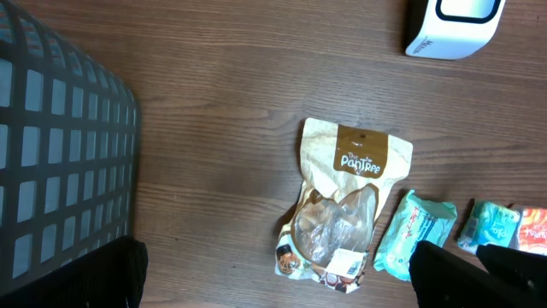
1. how much sideways and how much vertical for the gripper to target the grey basket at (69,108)
In m, please.
left 0.160 and up 0.010
2. how far to strafe and how far to raise or lower to aim at the barcode at (354,269)
In m, please.
right 0.108 and down 0.229
3. Depth estimate for the packet at (354,159), please. In m, please.
0.348
4. Sideways adjustment for the packet at (354,159) in m?
right 0.100
5. Along the gripper's forward direction, how far do the fingertips have left to the grey basket in m?
0.138
6. Give the along-axis distance from the fingertip plane to the barcode at (354,269). In m, please.
0.196
